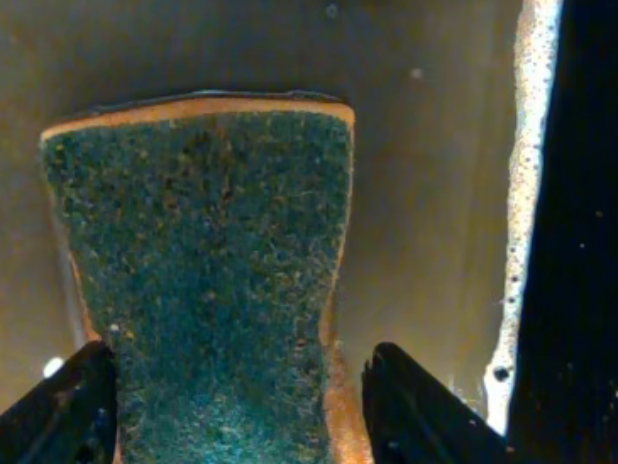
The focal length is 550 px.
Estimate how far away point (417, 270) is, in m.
0.12
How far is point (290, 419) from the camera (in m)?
0.09
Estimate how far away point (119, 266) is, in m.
0.09
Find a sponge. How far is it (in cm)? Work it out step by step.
Pixel: (200, 182)
Edges: (78, 287), (332, 287)
Apparent span = 332 - 78 = 254 px
Physical span ~ 4.1 cm
Distance = focal length * physical span / apparent span = 550 * 4.1 / 254 = 8.9 cm
